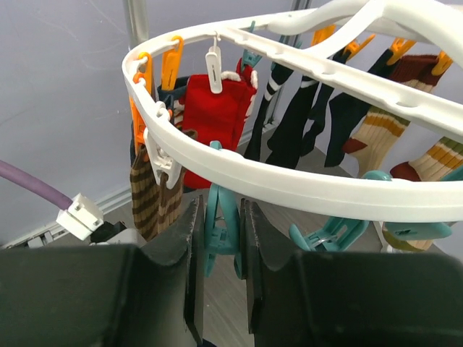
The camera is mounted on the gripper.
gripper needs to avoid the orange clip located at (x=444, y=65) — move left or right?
Left
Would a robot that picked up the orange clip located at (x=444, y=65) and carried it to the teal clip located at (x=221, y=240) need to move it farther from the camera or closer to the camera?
Closer
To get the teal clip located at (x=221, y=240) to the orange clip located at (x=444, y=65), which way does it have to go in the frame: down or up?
Up
